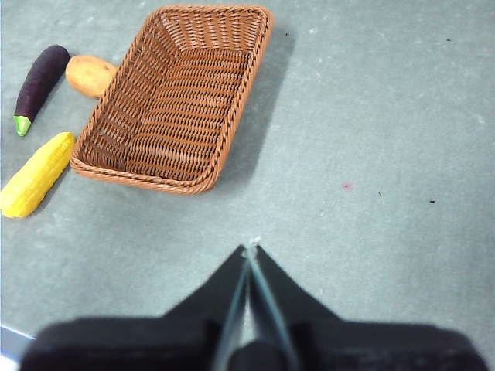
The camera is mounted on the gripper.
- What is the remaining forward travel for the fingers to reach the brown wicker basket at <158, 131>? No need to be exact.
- 14in
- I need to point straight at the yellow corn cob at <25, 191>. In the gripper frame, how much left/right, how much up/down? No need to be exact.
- 11in left, 4in down
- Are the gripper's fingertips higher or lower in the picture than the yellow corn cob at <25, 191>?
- lower
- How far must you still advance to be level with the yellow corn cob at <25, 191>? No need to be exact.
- 11in
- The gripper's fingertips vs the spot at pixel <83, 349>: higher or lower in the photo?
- higher
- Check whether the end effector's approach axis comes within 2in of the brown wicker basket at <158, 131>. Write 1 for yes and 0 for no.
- 0
